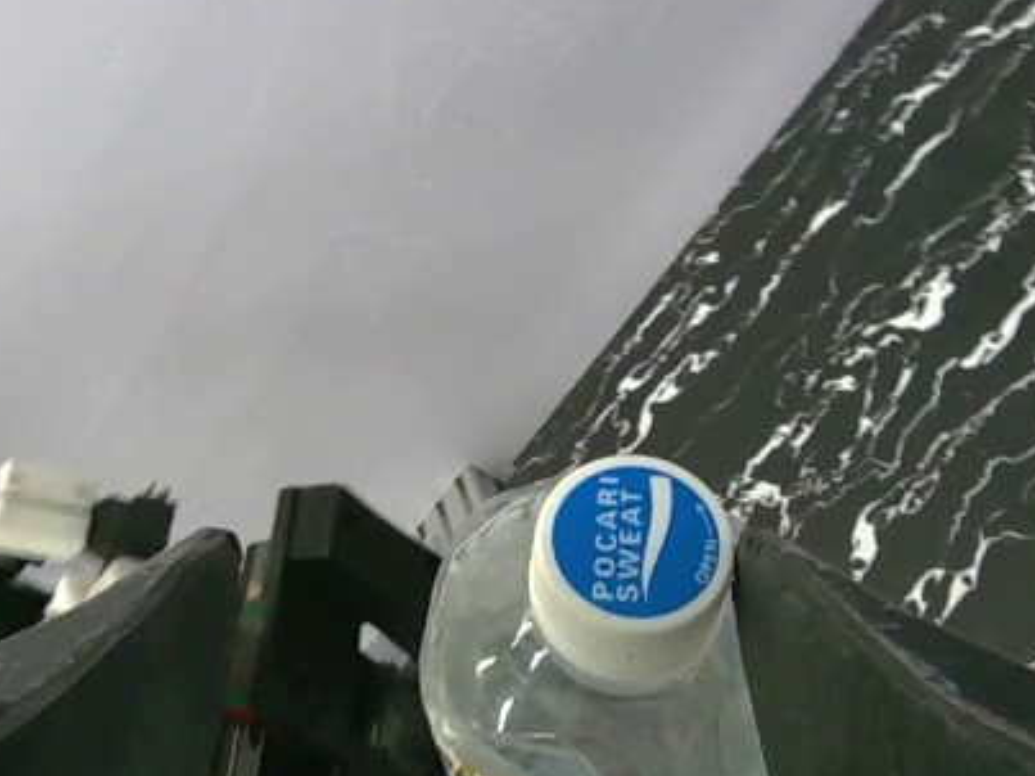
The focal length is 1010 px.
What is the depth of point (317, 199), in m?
0.74
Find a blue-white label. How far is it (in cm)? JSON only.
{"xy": [633, 533], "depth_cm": 14.5}
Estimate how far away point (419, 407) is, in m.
0.85
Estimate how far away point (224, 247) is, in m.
0.74
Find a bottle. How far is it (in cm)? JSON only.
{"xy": [581, 671], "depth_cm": 15.6}
